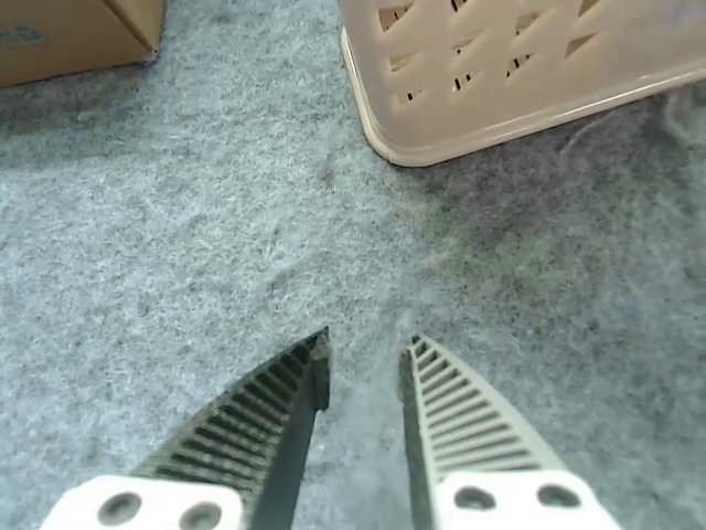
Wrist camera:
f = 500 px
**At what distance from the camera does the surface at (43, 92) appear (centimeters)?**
21.5 centimeters

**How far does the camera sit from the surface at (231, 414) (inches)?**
3.8 inches

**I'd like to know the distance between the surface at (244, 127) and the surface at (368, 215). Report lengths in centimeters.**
6.2 centimeters

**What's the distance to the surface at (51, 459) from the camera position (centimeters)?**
16.8 centimeters

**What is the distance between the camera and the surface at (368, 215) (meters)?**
0.167 meters

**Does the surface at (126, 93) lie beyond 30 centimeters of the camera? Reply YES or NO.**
NO

